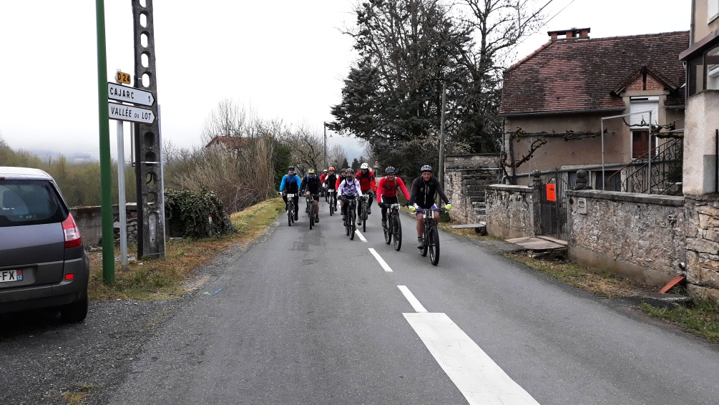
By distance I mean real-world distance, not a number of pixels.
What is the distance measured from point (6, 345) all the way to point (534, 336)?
16.0 feet

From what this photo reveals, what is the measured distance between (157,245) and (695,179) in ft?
28.5

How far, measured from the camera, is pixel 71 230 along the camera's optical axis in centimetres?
544

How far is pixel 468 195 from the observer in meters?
20.8

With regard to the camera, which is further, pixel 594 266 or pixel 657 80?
pixel 657 80

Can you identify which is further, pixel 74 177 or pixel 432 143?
pixel 432 143

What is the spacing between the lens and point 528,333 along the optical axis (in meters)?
5.49

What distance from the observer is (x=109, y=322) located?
19.0 ft

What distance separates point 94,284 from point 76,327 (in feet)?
6.74

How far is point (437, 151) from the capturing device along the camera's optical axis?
1363 inches

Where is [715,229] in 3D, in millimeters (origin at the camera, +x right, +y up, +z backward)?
(4389, -330, -6813)

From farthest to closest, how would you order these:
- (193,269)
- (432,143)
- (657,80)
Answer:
1. (432,143)
2. (657,80)
3. (193,269)

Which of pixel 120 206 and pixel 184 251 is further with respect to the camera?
pixel 184 251

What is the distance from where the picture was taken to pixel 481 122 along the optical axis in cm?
3444

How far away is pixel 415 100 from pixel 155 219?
27.5m

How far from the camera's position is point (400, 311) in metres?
6.30

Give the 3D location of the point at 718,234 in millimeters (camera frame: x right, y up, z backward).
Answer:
(4394, -389, -6766)

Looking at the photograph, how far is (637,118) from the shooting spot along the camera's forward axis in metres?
23.8

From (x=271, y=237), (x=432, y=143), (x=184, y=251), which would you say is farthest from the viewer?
(x=432, y=143)

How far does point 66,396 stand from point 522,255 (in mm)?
9465

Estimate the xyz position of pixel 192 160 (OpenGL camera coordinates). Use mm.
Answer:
(-10269, 2579, -34104)

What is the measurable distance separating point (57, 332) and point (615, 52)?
89.2 feet

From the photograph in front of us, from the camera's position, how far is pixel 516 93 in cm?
2583
